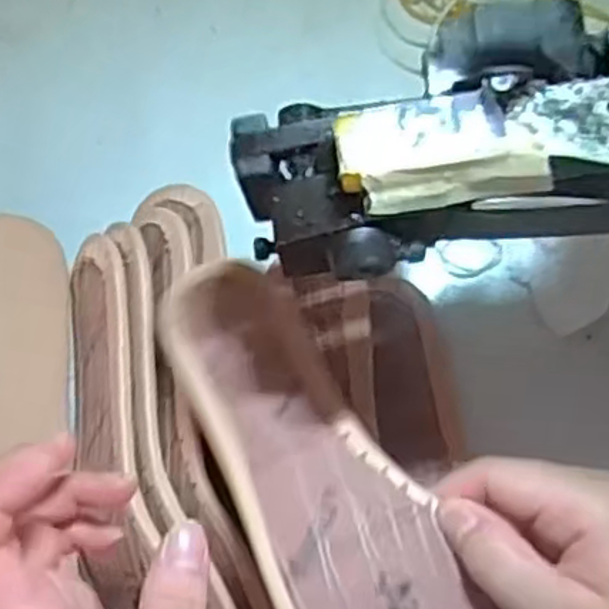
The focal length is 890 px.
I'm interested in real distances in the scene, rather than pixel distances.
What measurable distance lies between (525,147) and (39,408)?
0.269 metres

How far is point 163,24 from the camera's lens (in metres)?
0.478

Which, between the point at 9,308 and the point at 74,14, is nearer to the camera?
the point at 9,308

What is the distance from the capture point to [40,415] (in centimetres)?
42.3

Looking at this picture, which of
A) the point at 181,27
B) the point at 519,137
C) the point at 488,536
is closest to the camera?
the point at 519,137

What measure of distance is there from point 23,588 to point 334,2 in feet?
1.072

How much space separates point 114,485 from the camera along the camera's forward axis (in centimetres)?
32.1

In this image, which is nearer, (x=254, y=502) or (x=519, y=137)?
(x=519, y=137)

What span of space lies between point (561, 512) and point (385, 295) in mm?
152

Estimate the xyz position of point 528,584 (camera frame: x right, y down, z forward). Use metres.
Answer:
(0.076, 0.096, 0.300)

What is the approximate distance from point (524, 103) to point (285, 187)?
0.073 meters

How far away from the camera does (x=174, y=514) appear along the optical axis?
0.372 m

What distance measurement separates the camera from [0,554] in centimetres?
26.8

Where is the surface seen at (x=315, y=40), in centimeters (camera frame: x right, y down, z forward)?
(0.4, -13.0, 46.3)

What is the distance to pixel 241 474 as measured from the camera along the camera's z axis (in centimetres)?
33.9

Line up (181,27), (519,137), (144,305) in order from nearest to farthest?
1. (519,137)
2. (144,305)
3. (181,27)

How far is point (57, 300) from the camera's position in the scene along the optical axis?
0.437m

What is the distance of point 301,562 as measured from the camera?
0.316 m

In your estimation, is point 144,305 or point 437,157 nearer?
point 437,157

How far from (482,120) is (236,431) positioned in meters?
0.156

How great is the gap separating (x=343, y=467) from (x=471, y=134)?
137mm

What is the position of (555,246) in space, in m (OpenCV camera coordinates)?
(0.115, -0.026, 0.426)

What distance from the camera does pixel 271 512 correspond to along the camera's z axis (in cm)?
32.8
